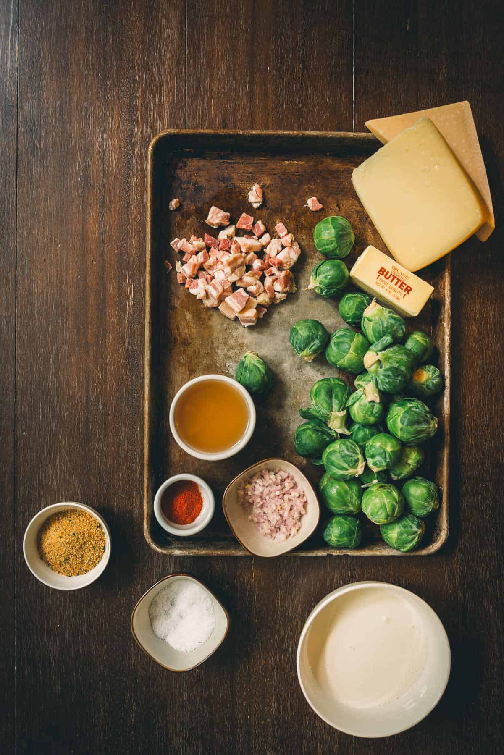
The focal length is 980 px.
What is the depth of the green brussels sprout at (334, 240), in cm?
103.6
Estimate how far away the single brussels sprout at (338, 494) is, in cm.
102.9
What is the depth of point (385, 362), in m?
1.011
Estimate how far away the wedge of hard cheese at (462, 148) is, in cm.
104.7
